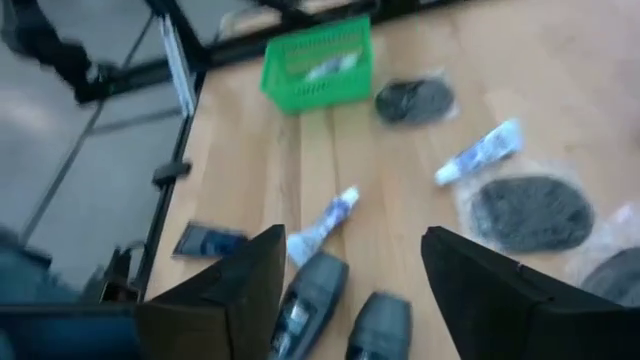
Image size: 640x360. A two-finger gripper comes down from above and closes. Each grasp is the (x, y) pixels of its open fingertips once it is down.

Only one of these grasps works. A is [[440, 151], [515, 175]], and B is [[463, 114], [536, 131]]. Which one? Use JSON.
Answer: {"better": "A", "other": "slips"}

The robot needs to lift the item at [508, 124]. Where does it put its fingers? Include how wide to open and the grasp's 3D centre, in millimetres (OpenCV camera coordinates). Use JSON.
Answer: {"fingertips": [[462, 148], [494, 173]], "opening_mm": 44, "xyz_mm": [163, -23, 336]}

